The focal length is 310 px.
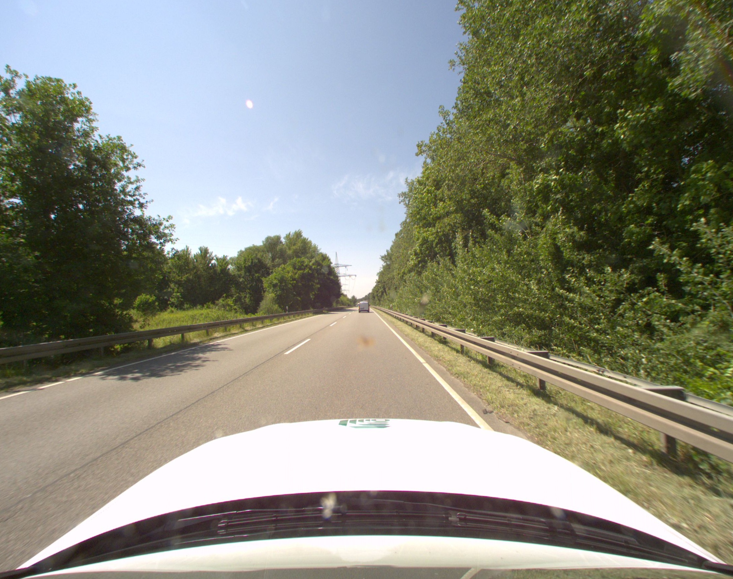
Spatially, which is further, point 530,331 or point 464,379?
point 530,331

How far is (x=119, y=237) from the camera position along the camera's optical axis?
444 inches

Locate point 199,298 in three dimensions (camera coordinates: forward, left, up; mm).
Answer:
(54108, 29275, -1549)

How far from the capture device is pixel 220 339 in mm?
14258

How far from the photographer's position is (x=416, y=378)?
20.1ft

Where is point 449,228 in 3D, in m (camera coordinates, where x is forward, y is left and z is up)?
(17.68, -4.61, 3.32)

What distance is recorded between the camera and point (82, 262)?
9701 millimetres

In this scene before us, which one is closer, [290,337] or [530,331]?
[530,331]

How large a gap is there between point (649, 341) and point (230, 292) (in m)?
60.7

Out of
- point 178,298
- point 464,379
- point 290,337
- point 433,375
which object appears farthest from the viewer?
point 178,298

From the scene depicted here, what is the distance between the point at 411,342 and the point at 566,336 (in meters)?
5.02

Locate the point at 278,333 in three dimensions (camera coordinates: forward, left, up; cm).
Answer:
(1625, 465, -230)

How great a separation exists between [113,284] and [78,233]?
257cm

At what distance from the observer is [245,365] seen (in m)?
7.72

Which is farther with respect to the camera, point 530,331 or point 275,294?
point 275,294

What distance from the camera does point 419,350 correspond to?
979 cm

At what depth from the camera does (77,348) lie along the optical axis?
25.2 feet

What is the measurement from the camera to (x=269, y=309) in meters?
35.5

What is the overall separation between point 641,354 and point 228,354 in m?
9.71

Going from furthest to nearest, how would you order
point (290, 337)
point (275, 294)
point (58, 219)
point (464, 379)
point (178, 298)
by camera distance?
1. point (178, 298)
2. point (275, 294)
3. point (290, 337)
4. point (58, 219)
5. point (464, 379)

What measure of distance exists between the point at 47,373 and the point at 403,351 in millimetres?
9027

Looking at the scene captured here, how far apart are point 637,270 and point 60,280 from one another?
18.2 meters

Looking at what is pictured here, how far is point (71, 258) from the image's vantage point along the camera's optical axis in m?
10.2
